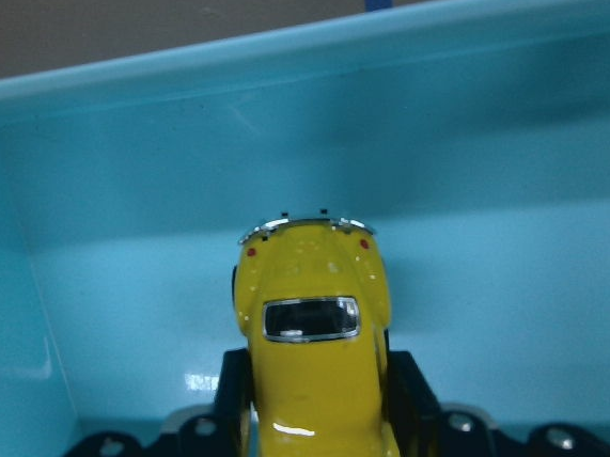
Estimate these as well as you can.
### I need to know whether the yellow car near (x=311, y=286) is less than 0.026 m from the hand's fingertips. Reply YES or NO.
NO

